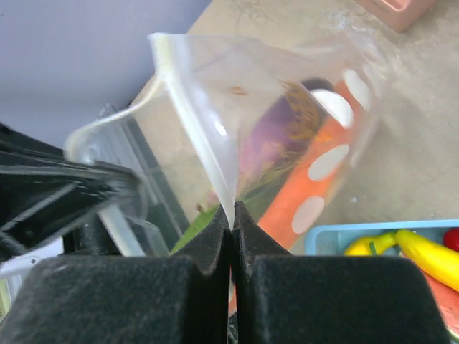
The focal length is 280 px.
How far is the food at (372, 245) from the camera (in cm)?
29.1
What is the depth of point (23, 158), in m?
0.15
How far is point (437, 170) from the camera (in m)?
0.29
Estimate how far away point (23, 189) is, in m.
0.16
